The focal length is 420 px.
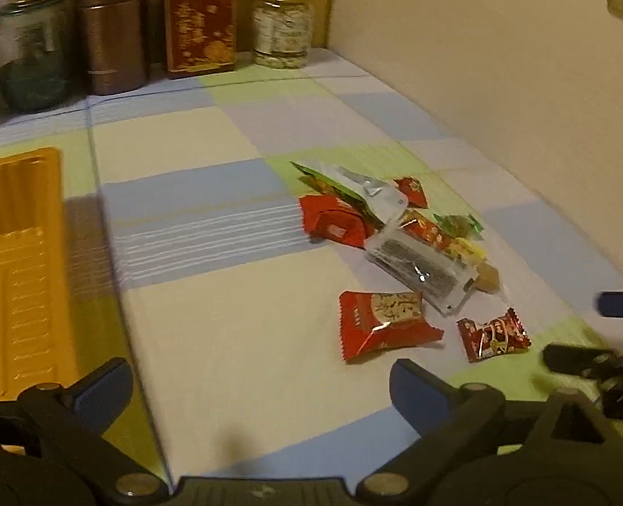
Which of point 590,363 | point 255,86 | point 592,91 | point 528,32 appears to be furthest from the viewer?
point 255,86

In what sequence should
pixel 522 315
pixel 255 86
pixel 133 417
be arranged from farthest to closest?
1. pixel 255 86
2. pixel 522 315
3. pixel 133 417

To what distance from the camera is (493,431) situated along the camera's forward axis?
0.082 metres

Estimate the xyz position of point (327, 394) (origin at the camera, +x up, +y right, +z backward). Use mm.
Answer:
(-87, 11, -252)

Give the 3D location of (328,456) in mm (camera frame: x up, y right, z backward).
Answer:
(-115, 12, -221)

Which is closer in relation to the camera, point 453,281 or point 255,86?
point 453,281

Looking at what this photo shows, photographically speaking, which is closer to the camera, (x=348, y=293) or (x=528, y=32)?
(x=348, y=293)

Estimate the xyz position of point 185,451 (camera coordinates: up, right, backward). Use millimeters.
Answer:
(-111, -68, -211)

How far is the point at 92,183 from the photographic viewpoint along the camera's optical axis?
1.252ft

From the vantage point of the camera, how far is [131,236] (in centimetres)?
33.2

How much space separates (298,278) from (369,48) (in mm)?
533

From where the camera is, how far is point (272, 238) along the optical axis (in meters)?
0.351

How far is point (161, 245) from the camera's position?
330mm

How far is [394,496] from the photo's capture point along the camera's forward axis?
0.058 m

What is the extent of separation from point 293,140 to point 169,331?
0.946ft

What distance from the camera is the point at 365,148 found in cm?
48.9

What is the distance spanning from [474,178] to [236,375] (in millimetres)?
365

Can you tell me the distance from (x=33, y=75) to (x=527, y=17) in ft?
2.102

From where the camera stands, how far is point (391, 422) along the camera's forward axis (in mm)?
242

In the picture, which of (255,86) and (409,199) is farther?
(255,86)

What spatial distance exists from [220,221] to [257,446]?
0.659 ft

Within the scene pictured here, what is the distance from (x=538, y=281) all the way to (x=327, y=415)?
0.796 feet

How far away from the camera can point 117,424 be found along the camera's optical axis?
0.704ft
